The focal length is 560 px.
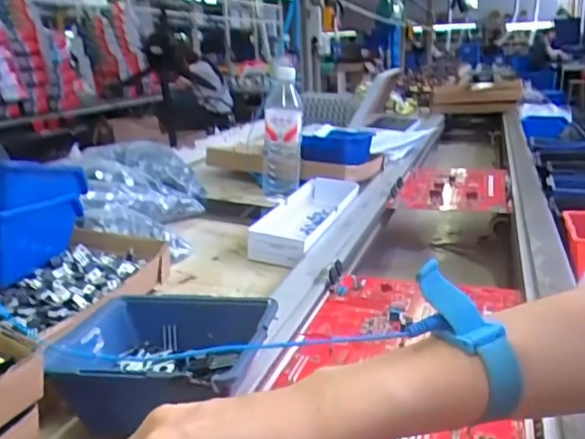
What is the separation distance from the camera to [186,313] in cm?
44.5

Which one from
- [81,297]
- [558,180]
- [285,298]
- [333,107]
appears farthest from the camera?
[333,107]

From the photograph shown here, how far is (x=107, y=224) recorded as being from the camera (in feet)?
2.114

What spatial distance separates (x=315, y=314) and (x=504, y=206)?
475mm

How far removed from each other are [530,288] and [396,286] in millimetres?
135

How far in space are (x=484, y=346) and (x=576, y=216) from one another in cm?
54.5

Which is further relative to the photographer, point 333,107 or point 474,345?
point 333,107

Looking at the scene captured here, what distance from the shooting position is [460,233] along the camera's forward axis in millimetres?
1077

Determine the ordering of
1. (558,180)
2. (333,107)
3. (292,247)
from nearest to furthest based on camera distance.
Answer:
(292,247) → (558,180) → (333,107)

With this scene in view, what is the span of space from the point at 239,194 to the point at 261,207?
8.8 cm

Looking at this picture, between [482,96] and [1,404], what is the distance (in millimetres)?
1958

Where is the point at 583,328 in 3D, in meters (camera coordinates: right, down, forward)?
(0.150, 0.056, 0.287)

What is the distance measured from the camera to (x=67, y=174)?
0.518m

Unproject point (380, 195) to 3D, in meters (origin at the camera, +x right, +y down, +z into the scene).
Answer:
(0.151, -0.041, 0.955)

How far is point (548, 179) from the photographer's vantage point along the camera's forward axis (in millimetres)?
917

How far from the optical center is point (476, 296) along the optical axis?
572mm

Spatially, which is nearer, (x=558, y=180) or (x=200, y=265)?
(x=200, y=265)

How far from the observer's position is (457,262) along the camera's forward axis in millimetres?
954

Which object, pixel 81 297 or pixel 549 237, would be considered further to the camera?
pixel 549 237

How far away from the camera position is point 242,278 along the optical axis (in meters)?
0.685

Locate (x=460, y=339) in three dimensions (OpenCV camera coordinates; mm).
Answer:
(84, 60, 279)

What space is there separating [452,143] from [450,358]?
1.850 meters

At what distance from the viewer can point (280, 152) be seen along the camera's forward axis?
960mm
